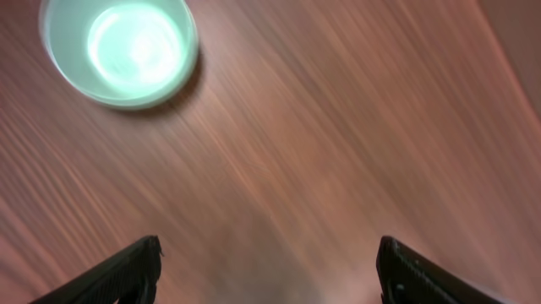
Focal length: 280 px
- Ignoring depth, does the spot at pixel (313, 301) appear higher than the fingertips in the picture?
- No.
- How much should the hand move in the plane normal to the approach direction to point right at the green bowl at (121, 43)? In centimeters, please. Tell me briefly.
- It's 15.0 cm left and 5.1 cm up.
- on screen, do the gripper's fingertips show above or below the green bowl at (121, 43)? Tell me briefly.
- In the picture, the gripper's fingertips are below the green bowl at (121, 43).
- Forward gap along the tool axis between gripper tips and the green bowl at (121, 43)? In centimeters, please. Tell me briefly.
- Estimated 22.1 cm.
